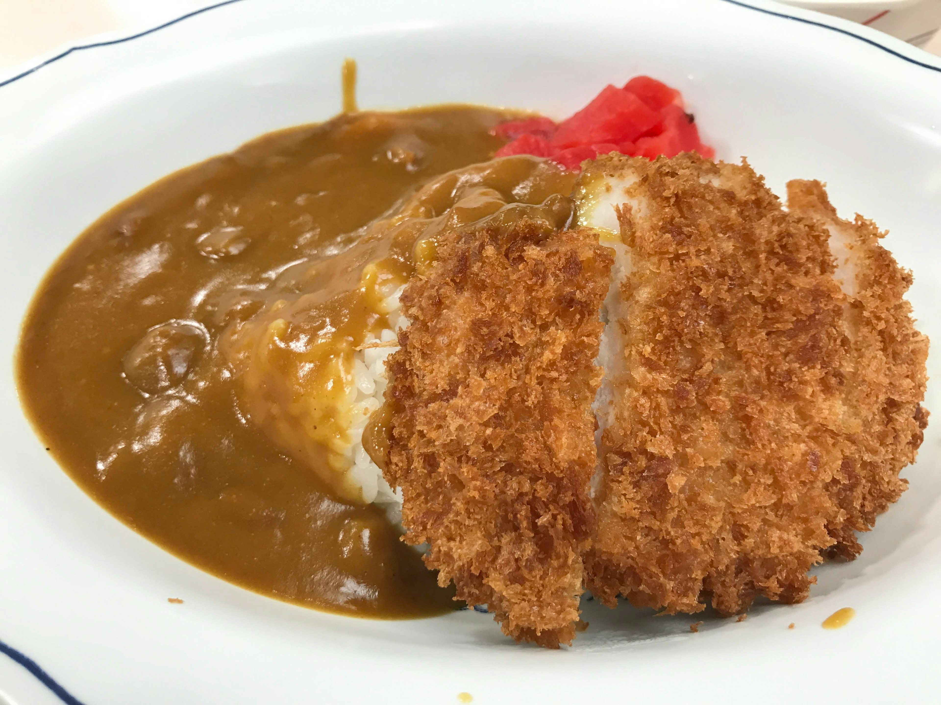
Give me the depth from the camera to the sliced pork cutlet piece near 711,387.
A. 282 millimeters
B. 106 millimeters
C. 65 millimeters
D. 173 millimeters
D
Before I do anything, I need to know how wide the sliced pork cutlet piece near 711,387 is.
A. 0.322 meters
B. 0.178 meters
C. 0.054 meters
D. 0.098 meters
C
